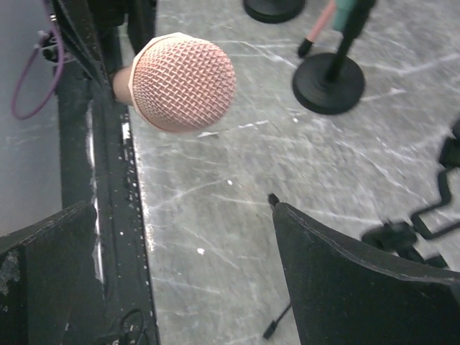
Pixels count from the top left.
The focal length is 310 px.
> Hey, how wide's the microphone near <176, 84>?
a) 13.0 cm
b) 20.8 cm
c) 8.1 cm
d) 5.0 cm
d
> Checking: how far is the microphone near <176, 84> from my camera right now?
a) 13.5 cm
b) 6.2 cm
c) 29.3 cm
a
